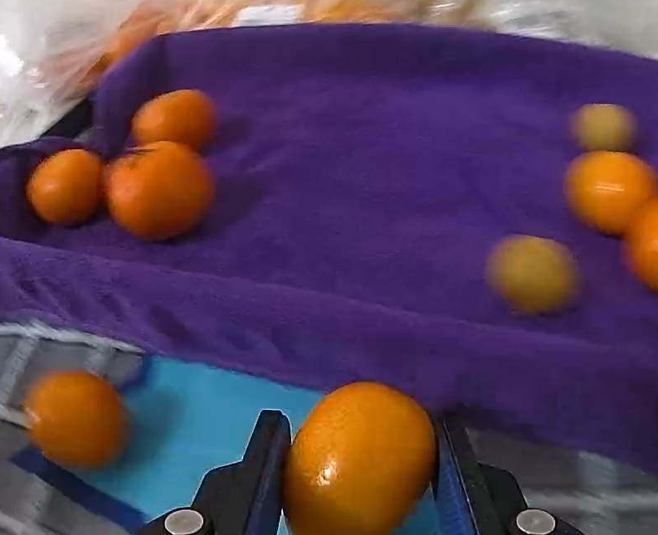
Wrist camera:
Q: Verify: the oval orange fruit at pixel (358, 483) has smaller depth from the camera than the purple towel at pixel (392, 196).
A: Yes.
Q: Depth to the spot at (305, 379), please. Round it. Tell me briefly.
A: I'd say 15 centimeters.
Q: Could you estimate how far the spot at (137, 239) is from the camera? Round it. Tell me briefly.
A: I'd say 21 centimeters.
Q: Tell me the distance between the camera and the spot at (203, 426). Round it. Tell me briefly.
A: 15 centimeters from the camera.
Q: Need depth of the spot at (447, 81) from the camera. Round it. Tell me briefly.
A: I'd estimate 27 centimeters.
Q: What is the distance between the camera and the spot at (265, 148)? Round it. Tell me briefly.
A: 25 centimeters.
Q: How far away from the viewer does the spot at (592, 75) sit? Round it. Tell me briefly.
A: Around 23 centimeters.
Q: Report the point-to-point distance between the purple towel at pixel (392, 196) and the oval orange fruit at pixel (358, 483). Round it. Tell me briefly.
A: Straight line: 14 centimeters.
